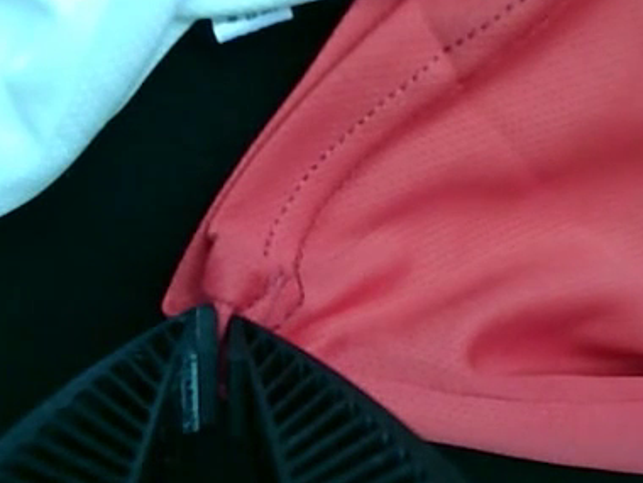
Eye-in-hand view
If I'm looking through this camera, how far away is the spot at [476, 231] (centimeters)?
Approximately 14.8 centimeters.

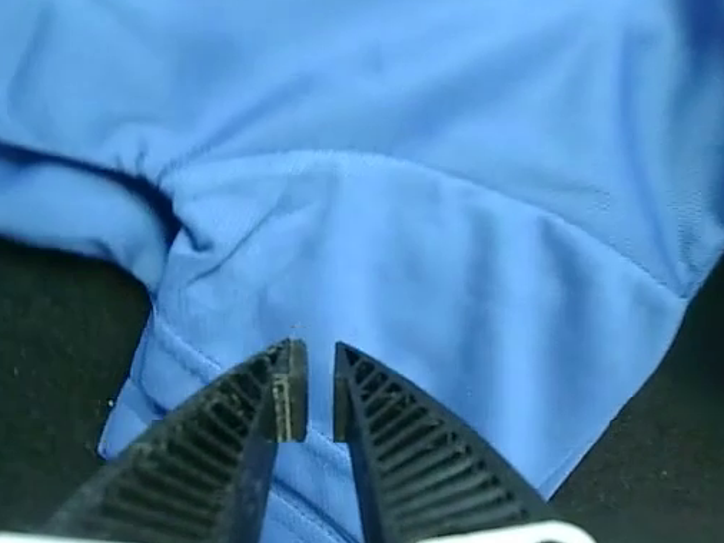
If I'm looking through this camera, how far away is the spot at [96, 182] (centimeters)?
Approximately 15.5 centimeters.

